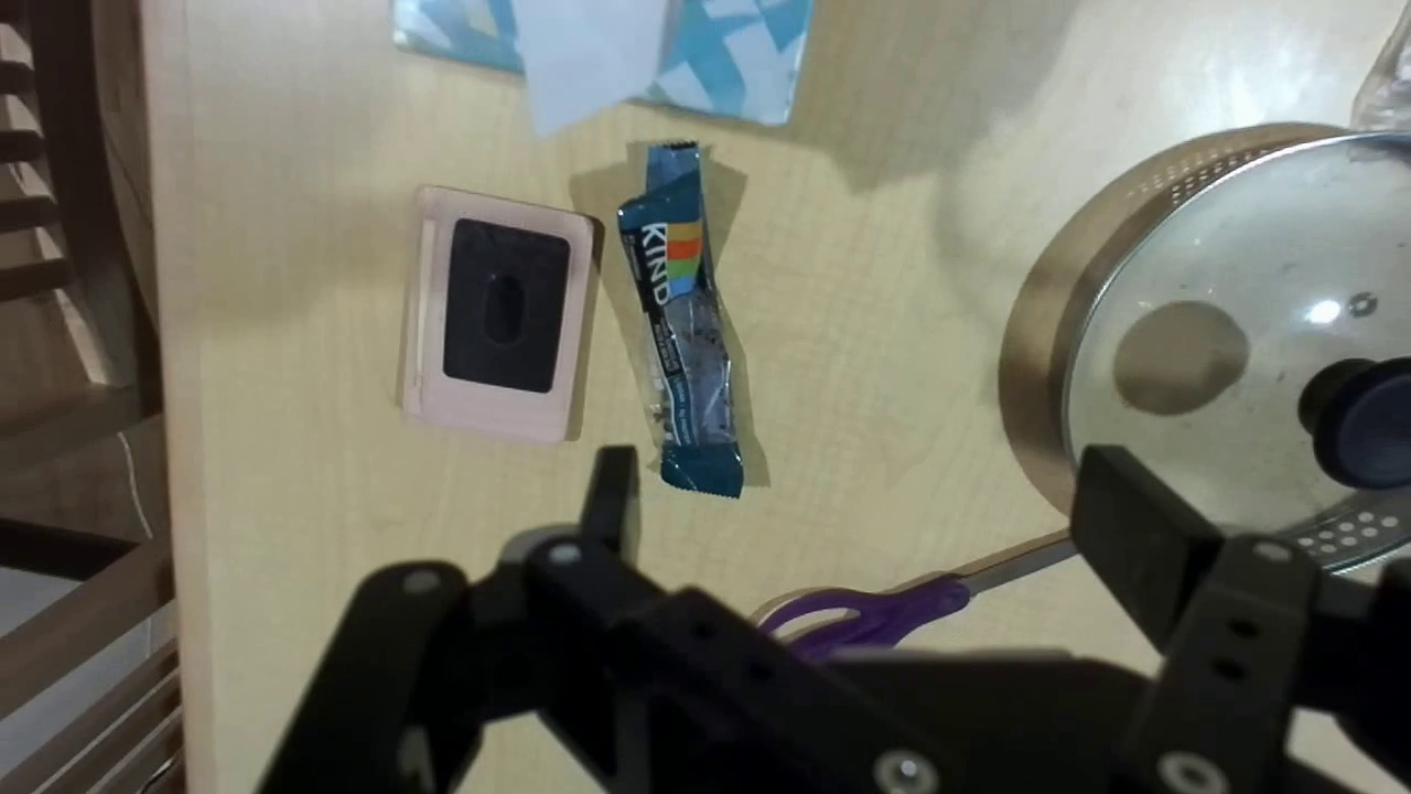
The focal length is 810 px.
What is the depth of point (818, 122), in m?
0.34
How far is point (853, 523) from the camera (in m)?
0.42
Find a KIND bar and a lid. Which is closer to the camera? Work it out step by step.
KIND bar: pixel (664, 216), depth ≈ 33.4 cm
Lid: pixel (1241, 373), depth ≈ 38.0 cm
Compare the depths: 33.4 < 38.0
Closer to the camera: KIND bar
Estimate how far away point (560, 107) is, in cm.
34.8
